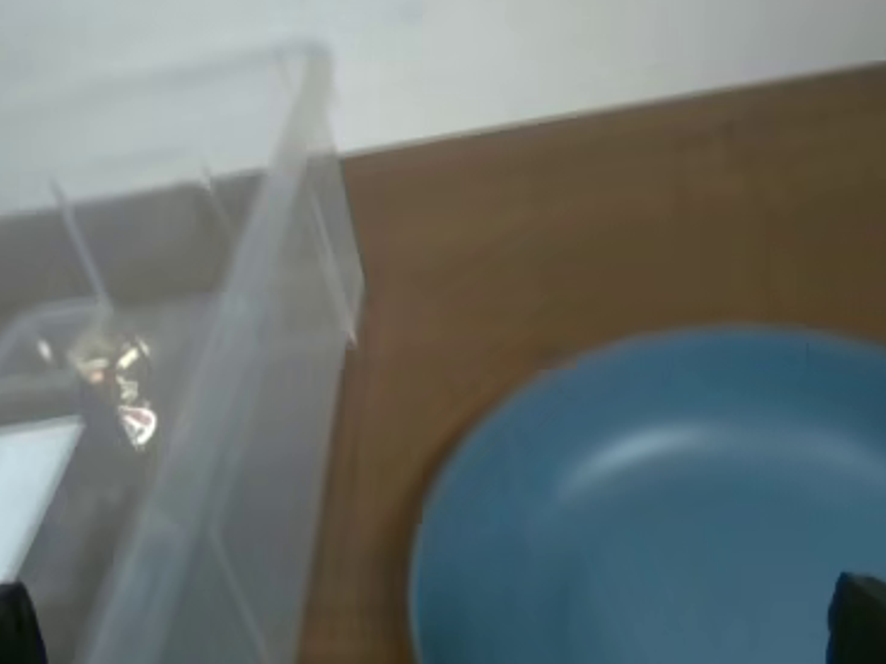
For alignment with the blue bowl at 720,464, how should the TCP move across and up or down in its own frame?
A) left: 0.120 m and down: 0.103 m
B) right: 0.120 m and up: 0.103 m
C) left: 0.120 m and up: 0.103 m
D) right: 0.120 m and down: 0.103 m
D) right: 0.120 m and down: 0.103 m
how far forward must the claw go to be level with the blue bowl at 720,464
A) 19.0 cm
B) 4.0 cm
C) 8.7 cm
A) 19.0 cm
